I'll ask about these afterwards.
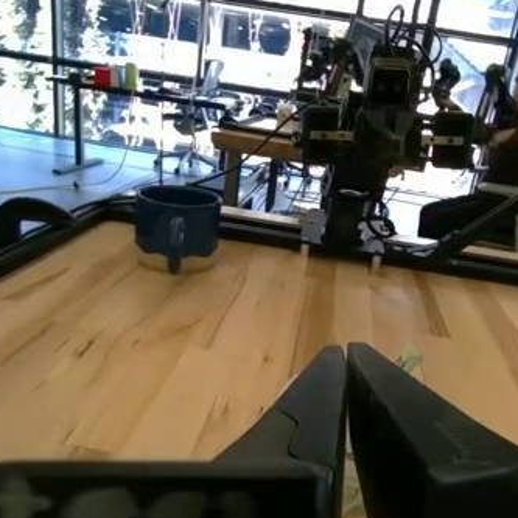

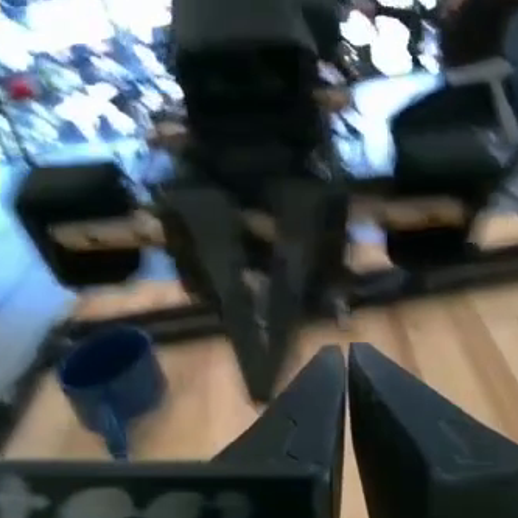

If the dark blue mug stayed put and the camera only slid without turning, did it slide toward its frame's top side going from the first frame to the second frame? yes
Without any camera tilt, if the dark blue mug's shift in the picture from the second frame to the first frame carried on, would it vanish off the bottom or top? top
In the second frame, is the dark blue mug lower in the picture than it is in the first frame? yes
